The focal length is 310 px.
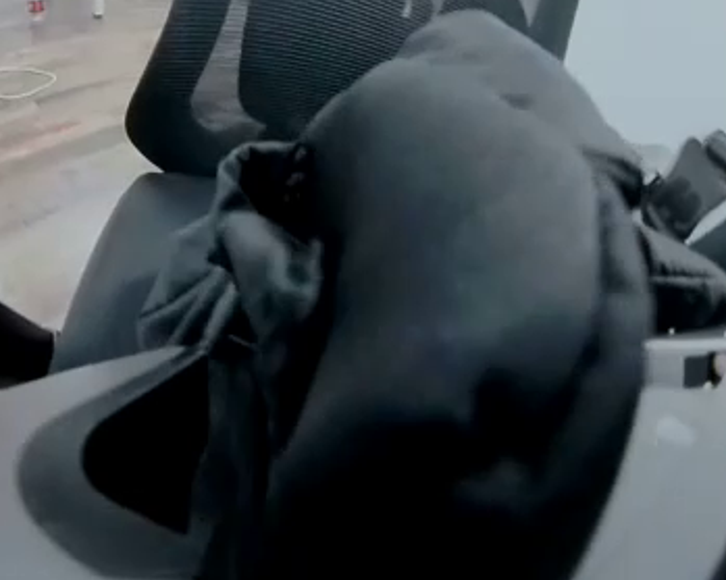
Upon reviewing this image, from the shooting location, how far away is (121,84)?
78.8cm

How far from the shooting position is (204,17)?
0.510ft

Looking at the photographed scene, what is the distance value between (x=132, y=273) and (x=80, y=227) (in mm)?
615

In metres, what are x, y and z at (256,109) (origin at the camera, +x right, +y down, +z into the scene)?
(-0.095, -0.163, 0.241)

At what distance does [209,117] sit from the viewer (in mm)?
229

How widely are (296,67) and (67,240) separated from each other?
2.300ft

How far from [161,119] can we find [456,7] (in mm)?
314

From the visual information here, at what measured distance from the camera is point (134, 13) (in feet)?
3.433

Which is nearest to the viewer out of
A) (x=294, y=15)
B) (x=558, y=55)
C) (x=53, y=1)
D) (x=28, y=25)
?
(x=294, y=15)

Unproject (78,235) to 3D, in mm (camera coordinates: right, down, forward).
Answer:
(-655, -83, 545)

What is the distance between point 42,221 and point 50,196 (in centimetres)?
8.3

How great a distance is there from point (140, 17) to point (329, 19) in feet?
6.552

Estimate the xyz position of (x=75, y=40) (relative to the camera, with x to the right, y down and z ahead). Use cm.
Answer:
(-131.8, -107.6, 74.8)

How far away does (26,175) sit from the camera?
501 mm

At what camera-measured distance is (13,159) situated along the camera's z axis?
1.597ft

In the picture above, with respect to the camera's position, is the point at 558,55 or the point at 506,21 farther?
the point at 558,55

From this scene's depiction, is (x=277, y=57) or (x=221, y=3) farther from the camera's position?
(x=277, y=57)

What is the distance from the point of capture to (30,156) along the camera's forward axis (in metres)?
0.518

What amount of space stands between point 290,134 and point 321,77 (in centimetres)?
6.7

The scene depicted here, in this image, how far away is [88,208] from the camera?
1.901 feet

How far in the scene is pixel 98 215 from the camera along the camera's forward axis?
59.1 cm

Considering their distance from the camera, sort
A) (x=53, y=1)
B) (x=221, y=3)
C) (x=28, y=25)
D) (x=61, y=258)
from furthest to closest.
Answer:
(x=53, y=1)
(x=28, y=25)
(x=61, y=258)
(x=221, y=3)

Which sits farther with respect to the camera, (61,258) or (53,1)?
(53,1)
